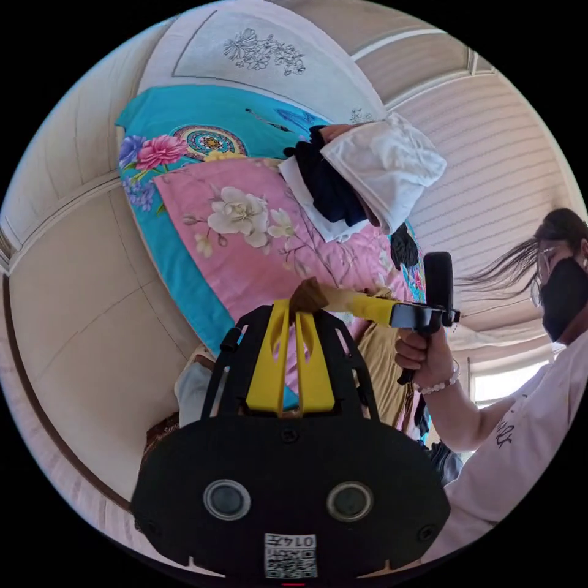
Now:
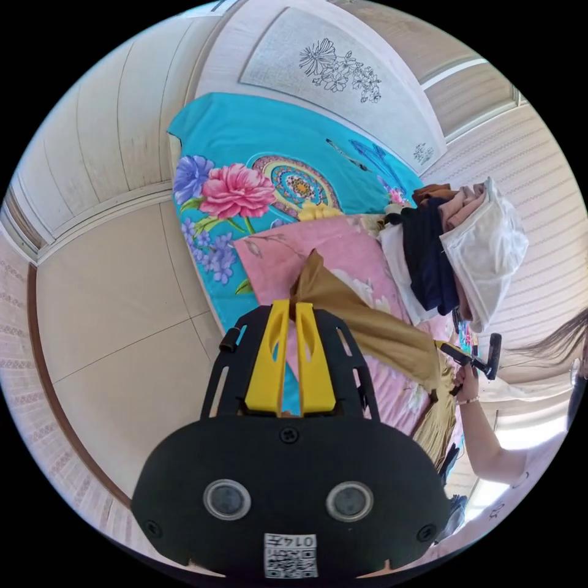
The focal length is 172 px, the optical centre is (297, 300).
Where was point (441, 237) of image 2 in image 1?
[321, 150]
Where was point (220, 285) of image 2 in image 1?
[146, 213]
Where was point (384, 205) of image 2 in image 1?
hidden
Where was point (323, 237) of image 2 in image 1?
[221, 169]
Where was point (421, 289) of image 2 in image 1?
[320, 202]
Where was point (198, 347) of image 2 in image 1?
[150, 314]
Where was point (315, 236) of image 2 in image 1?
[214, 169]
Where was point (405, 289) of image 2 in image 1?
[310, 209]
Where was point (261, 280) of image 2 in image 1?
[170, 198]
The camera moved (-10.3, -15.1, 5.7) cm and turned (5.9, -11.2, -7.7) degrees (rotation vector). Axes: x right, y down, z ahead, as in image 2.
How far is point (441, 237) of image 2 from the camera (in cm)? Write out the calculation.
Match in image 1: (321, 150)
Lens distortion: too large to triangulate
Depth ≈ 21.8 cm
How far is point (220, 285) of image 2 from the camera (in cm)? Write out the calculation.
Match in image 1: (146, 213)
Lens distortion: too large to triangulate
Depth ≈ 23.7 cm
